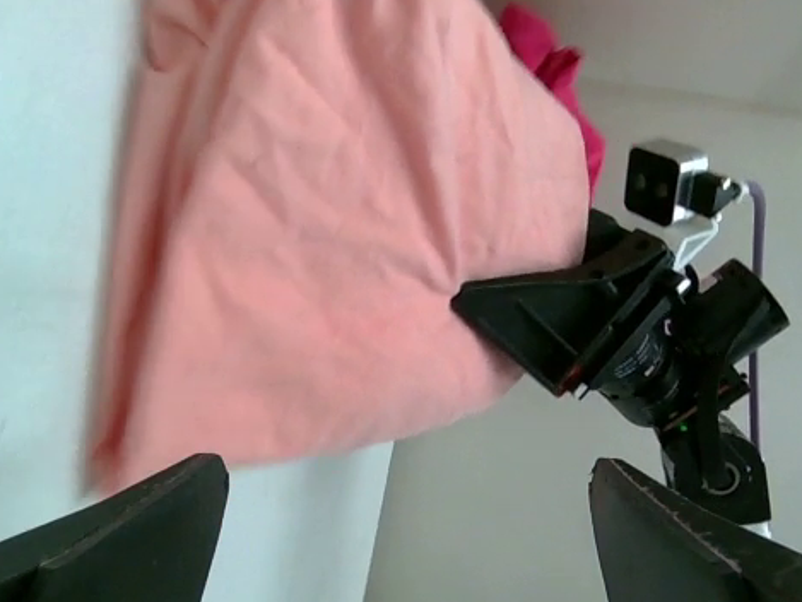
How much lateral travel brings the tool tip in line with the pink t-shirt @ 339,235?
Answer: Around 3.1 cm left.
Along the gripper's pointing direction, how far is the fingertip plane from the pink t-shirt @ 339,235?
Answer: 13.6 cm ahead.
